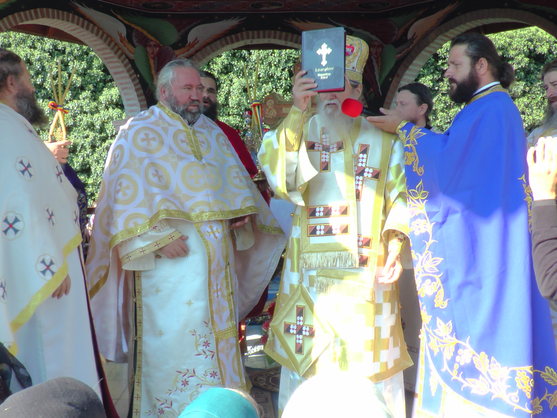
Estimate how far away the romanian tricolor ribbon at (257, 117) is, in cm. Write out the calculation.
Edges: (257, 99), (261, 139)
Actual size ≈ 23.0 cm
Size in pixels = sqrt((261 - 257)^2 + (139 - 99)^2) = 40 px
Focal length ≈ 640 px
Depth = focal length * actual size / size in pixels = 640 * 23.0 / 40 = 368.0 cm
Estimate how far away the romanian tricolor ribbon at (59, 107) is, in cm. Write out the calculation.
Edges: (48, 103), (69, 110)
Actual size ≈ 10.8 cm
Size in pixels = sqrt((69 - 48)^2 + (110 - 103)^2) = 22 px
Depth = focal length * actual size / size in pixels = 640 * 10.8 / 22 = 314.2 cm
